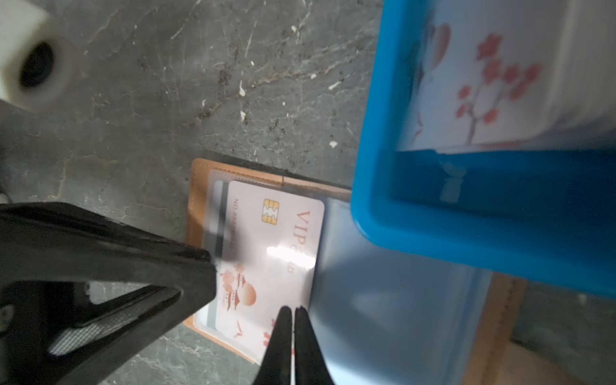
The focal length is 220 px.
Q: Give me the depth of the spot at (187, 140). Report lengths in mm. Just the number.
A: 138
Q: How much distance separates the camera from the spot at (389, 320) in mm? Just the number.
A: 99
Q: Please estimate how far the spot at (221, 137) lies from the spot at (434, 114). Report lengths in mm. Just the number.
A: 110
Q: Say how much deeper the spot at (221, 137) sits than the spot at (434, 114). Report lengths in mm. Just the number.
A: 61
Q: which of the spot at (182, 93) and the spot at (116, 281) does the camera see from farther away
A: spot at (182, 93)
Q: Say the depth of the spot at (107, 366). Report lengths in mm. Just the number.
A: 78
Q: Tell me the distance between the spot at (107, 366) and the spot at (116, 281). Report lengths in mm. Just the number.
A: 30
